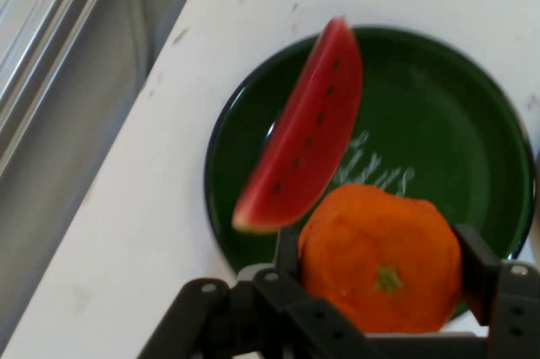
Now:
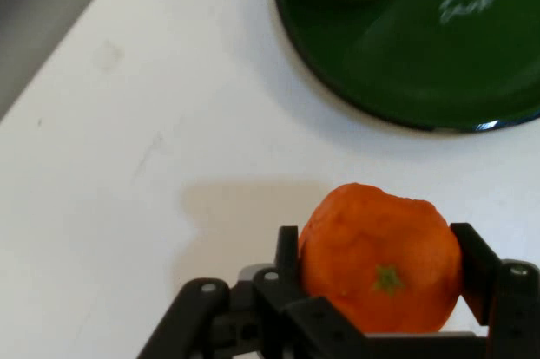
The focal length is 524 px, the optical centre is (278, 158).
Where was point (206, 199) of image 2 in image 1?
out of view
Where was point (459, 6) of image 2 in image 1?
hidden
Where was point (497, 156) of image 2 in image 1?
hidden
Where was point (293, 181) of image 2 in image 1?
out of view
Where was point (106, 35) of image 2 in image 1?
[72, 283]
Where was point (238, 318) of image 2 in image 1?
moved
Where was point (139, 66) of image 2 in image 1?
[106, 308]
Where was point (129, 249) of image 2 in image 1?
out of view
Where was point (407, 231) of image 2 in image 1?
moved
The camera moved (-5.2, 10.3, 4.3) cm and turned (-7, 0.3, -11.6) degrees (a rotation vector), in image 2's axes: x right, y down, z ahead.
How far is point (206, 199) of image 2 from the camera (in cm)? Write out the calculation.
Same point in image 1: out of view, so can't triangulate
Depth by eye ≈ 35.4 cm
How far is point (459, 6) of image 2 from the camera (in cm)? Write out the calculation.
Same point in image 1: hidden, so can't triangulate
Depth by eye ≈ 34.3 cm
